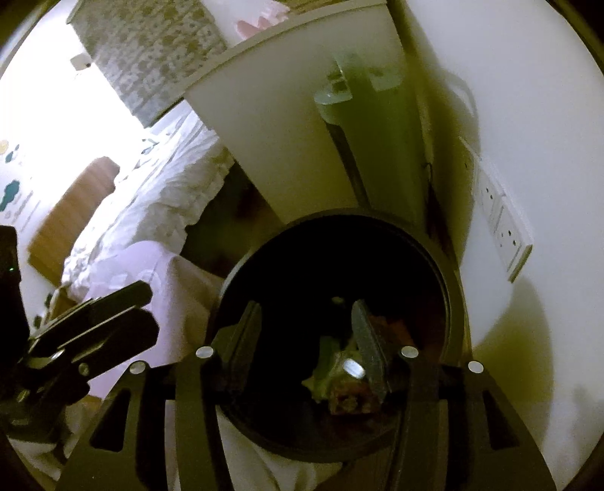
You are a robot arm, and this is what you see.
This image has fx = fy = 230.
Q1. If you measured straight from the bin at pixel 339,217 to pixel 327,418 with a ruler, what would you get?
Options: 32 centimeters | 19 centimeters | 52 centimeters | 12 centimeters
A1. 32 centimeters

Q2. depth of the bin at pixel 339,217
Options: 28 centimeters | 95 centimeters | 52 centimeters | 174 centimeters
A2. 28 centimeters

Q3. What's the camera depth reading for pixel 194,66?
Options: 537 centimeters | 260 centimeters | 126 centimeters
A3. 126 centimeters

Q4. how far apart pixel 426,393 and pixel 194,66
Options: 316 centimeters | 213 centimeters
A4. 213 centimeters

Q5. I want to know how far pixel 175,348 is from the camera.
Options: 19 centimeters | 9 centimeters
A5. 19 centimeters

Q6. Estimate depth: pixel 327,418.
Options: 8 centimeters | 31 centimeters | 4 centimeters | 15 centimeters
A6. 31 centimeters

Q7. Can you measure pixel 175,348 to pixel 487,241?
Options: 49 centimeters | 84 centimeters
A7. 49 centimeters

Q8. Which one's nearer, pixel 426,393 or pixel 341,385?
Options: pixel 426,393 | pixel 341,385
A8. pixel 426,393

